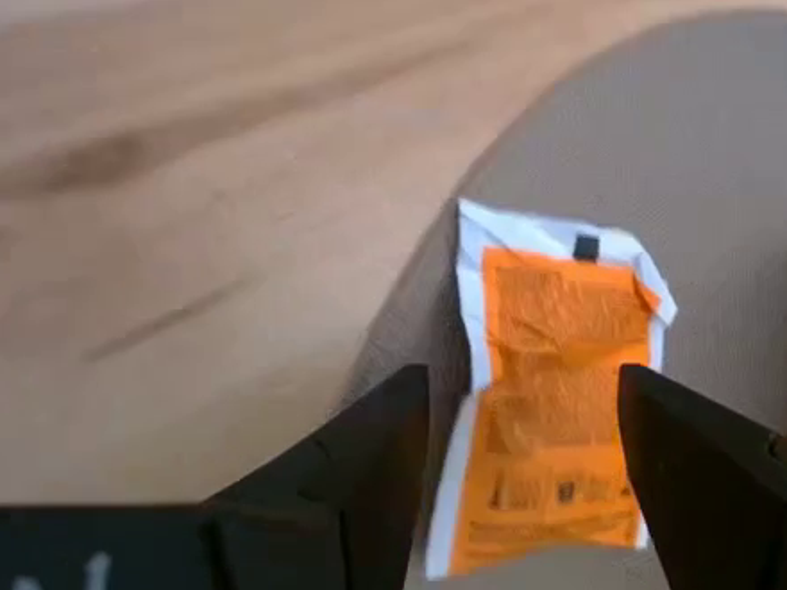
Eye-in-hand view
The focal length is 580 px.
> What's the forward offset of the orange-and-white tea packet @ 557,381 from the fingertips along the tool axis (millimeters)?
Estimated 16 millimeters.
